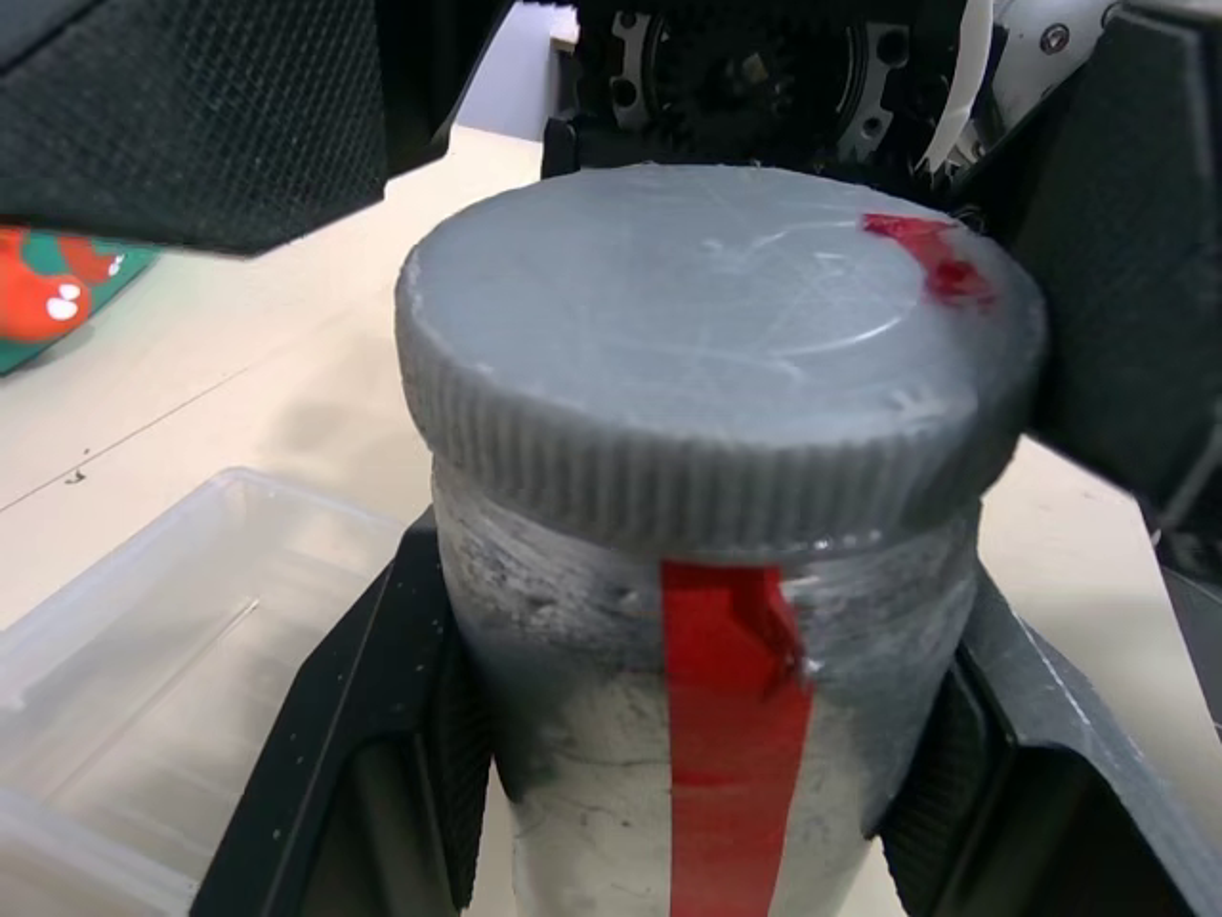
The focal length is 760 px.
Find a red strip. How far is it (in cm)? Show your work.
Position in the image: (739, 705)
Edges: (671, 741), (805, 737)
Size in the image = sqrt((805 - 671)^2 + (741 - 737)^2) = 134 px
Physical size: about 1.0 cm
Depth = focal length * physical size / size in the image = 760 * 1.0 / 134 = 5.7 cm
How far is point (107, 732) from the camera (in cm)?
19.2
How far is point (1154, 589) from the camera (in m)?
0.29
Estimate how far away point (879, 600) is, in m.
0.05
